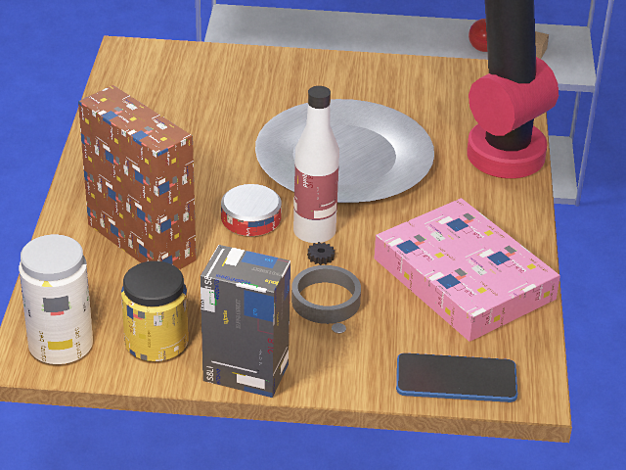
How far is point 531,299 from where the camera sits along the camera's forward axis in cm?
201.1

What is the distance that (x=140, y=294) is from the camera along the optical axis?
6.136ft

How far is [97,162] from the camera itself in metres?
2.052

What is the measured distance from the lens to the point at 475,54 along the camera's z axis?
11.528 feet

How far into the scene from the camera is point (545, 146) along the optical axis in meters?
2.273

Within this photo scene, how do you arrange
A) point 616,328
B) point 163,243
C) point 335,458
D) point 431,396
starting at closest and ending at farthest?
point 431,396 < point 163,243 < point 335,458 < point 616,328

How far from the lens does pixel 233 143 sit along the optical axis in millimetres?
2316

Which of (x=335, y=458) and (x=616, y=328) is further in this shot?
(x=616, y=328)

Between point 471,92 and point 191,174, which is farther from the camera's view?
point 471,92

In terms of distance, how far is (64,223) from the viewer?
84.64 inches

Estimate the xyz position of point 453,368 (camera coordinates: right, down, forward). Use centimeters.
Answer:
(17.7, 16.9, 192.5)

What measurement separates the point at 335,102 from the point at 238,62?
207 millimetres

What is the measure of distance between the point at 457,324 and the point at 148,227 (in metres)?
0.429

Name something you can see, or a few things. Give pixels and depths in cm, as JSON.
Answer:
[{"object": "jar", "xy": [155, 310], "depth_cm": 187.5}]

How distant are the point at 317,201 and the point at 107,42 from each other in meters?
0.631

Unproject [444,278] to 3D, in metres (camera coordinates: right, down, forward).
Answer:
(0.174, 0.057, 2.009)

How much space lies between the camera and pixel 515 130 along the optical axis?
2235 millimetres

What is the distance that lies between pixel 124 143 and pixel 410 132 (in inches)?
20.80
